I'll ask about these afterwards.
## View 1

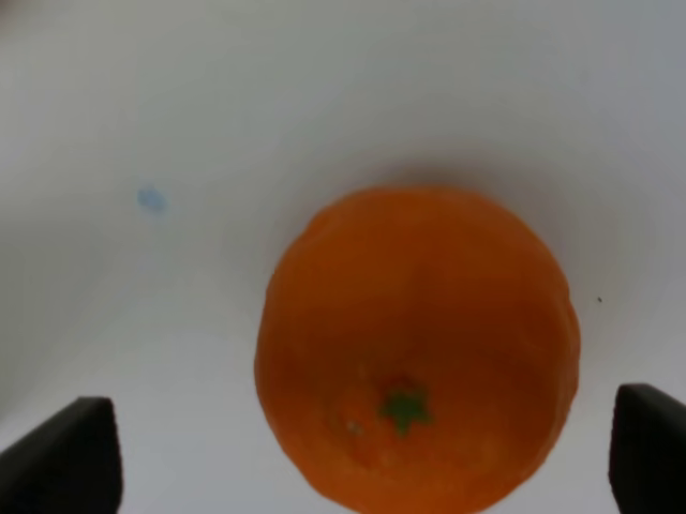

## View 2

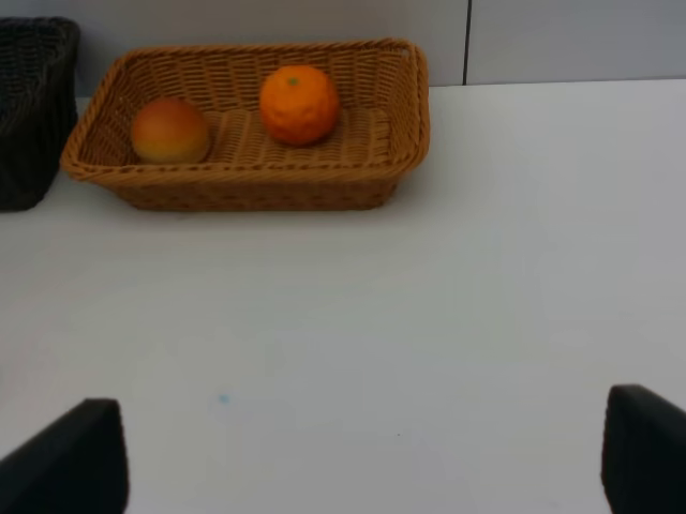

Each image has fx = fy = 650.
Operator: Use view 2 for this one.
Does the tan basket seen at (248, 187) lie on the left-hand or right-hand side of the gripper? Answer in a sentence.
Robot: The side of the gripper that the tan basket seen at (248, 187) is on is the left.
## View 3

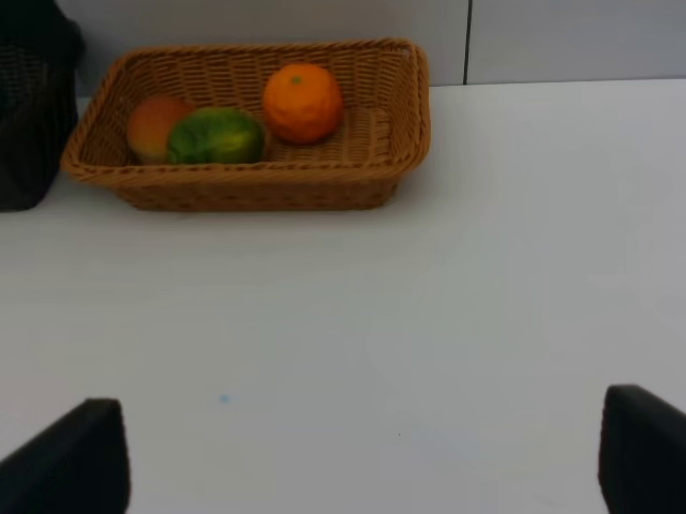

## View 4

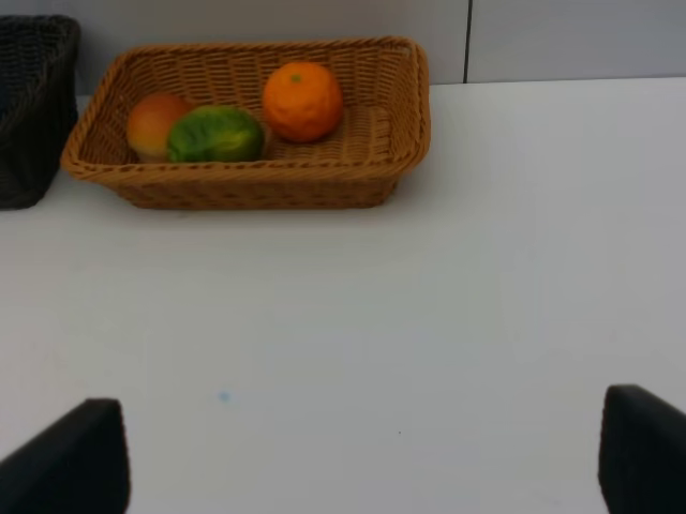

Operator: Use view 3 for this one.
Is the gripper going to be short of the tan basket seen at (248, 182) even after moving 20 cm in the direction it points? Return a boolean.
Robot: true
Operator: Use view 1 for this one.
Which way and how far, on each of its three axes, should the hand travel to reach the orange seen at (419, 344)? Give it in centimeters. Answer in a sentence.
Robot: In gripper coordinates, the offset from the fingertips to the orange seen at (419, 344) is 1.3 cm to the right, 0.7 cm up and 1.5 cm forward.
